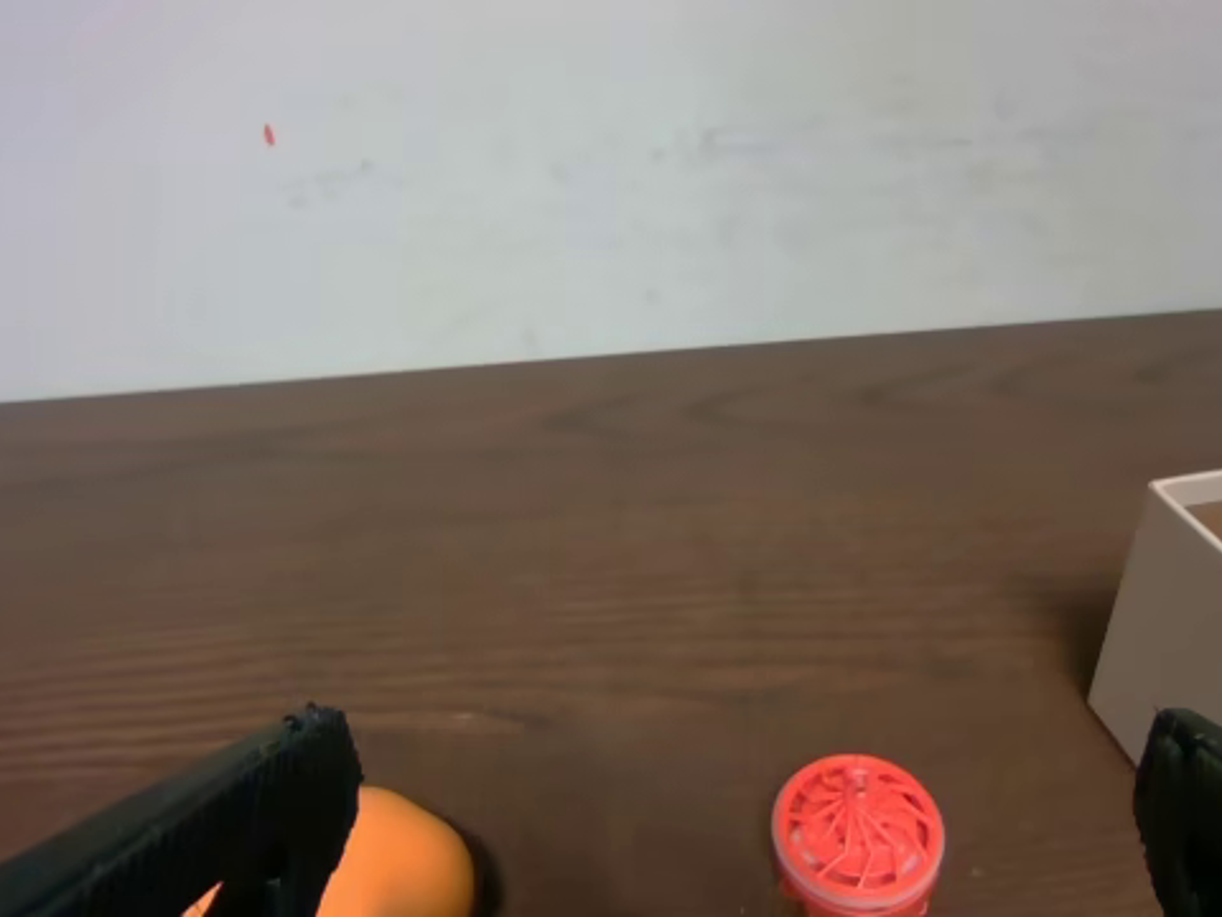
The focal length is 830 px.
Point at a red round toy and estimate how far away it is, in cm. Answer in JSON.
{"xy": [856, 813], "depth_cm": 25.0}
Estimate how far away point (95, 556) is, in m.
0.417
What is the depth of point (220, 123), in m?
0.507
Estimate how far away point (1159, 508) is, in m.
0.265
